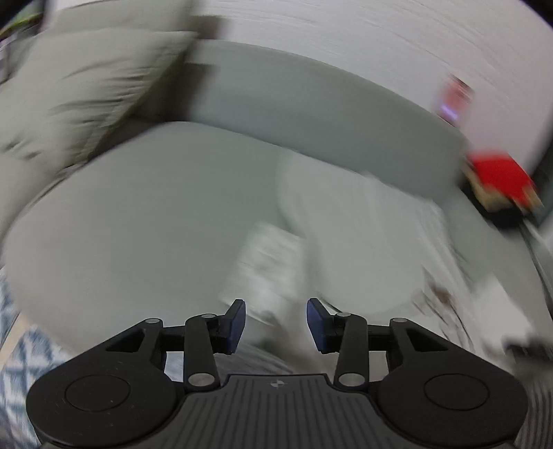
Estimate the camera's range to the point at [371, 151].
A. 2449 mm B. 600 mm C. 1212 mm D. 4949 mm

B. 600 mm

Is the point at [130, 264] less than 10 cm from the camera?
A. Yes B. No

B. No

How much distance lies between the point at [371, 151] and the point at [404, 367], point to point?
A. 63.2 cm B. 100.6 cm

A. 63.2 cm

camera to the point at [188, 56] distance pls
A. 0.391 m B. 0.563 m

B. 0.563 m

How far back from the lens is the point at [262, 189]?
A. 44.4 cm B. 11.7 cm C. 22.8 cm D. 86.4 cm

A. 44.4 cm

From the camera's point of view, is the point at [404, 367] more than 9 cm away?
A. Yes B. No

B. No

